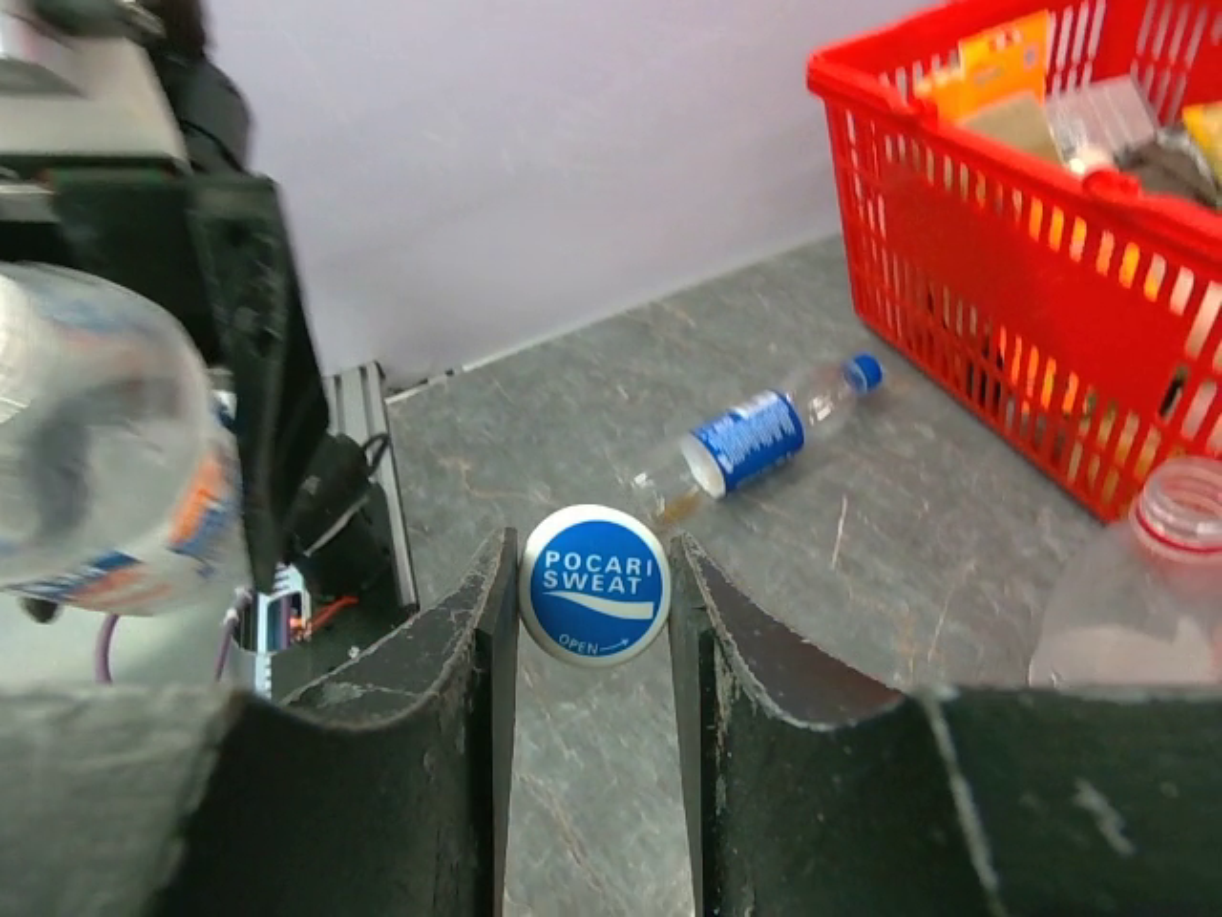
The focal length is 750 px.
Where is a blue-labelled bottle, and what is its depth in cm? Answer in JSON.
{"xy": [760, 434], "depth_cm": 55.9}
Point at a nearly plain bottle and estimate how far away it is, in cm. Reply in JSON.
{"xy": [121, 478], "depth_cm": 15.3}
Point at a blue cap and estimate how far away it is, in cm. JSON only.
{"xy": [863, 371], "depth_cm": 60.4}
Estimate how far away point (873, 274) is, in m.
0.639
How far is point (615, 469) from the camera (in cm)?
63.9
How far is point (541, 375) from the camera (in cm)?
75.7
